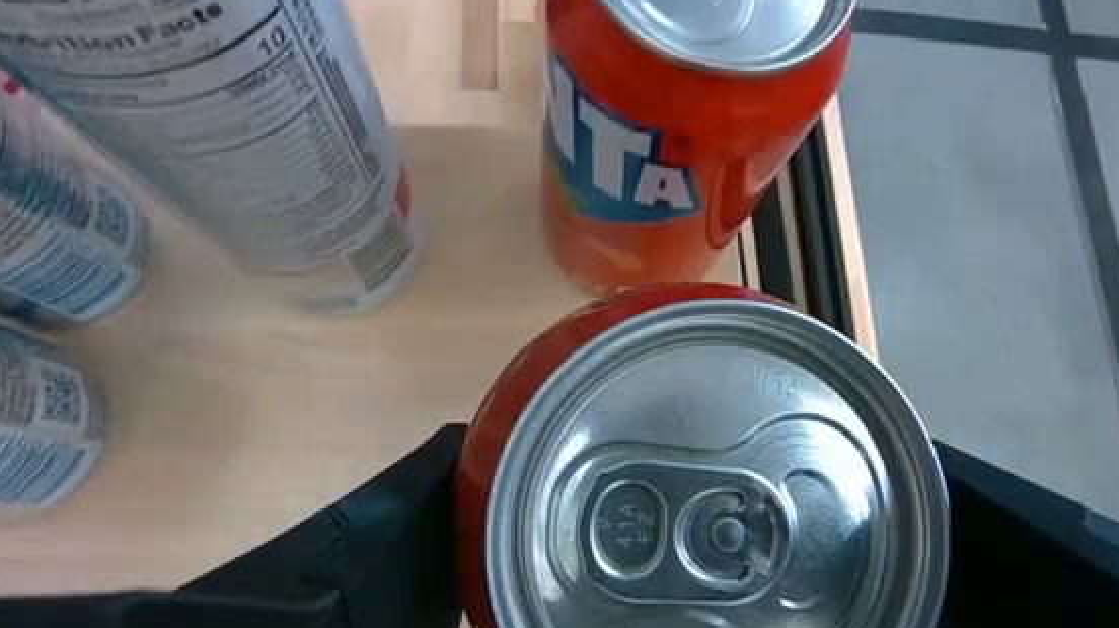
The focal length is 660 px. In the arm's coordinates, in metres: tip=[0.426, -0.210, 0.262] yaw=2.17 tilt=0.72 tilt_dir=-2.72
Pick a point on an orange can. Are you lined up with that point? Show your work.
Orange can: at (680, 132)
Where the gripper would land if lowered straight down: (698, 459)
Gap right in the image ≈ -0.002 m
Gap up in the image ≈ 0.064 m
Image right, in the arm's axes = (cos(yaw), sin(yaw)) = (cos(2.17), sin(2.17)) = (-0.564, 0.826)
Image up, in the arm's axes = (-sin(yaw), cos(yaw)) = (-0.826, -0.564)
Move = gap right × image right + gap up × image up = -0.002 × (-0.564, 0.826) + 0.064 × (-0.826, -0.564) = (-0.052, -0.038) m
New position = tip + move = (0.426, -0.210) + (-0.052, -0.038) = (0.374, -0.248) m
Length of the move = √((-0.052)² + (-0.038)²) = 0.064 m
Lined up (within 0.02 m)? 0.064 ≥ 0.02, so no
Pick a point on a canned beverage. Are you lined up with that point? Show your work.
Canned beverage: at (702, 537)
Where the gripper would land if lowered straight down: (698, 459)
Gap right in the image ≈ -0.006 m
Gap up in the image ≈ -0.014 m
Image right, in the arm's axes = (cos(yaw), sin(yaw)) = (cos(2.17), sin(2.17)) = (-0.564, 0.826)
Image up, in the arm's axes = (-sin(yaw), cos(yaw)) = (-0.826, -0.564)
Move = gap right × image right + gap up × image up = -0.006 × (-0.564, 0.826) + (-0.014) × (-0.826, -0.564) = (0.015, 0.003) m
New position = tip + move = (0.426, -0.210) + (0.015, 0.003) = (0.441, -0.207) m
Length of the move = √(0.015² + 0.003²) = 0.015 m
Lined up (within 0.02 m)? 0.015 < 0.02, so yes
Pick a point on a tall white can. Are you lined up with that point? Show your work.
Tall white can: at (256, 132)
Where the gripper would land if lowered straight down: (698, 459)
Gap right in the image ≈ -0.081 m
Gap up in the image ≈ 0.059 m
Image right, in the arm's axes = (cos(yaw), sin(yaw)) = (cos(2.17), sin(2.17)) = (-0.564, 0.826)
Image up, in the arm's axes = (-sin(yaw), cos(yaw)) = (-0.826, -0.564)
Move = gap right × image right + gap up × image up = -0.081 × (-0.564, 0.826) + 0.059 × (-0.826, -0.564) = (-0.003, -0.100) m
New position = tip + move = (0.426, -0.210) + (-0.003, -0.100) = (0.423, -0.310) m
Length of the move = √((-0.003)² + (-0.100)²) = 0.100 m
Lined up (within 0.02 m)? 0.100 ≥ 0.02, so no
